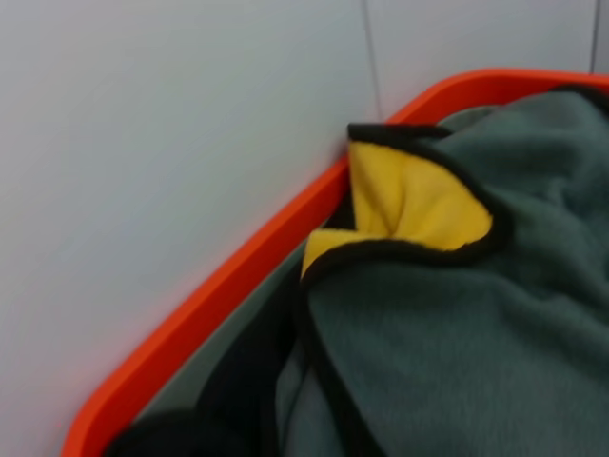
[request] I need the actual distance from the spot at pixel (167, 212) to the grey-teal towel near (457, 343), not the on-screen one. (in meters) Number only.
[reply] 0.14
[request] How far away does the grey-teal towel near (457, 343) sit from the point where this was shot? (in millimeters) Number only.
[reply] 246
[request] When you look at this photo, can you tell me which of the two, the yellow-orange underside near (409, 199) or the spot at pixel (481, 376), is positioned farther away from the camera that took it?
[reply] yellow-orange underside near (409, 199)
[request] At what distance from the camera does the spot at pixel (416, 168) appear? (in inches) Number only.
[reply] 11
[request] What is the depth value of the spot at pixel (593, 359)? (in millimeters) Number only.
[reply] 238
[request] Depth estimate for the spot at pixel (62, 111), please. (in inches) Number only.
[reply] 8
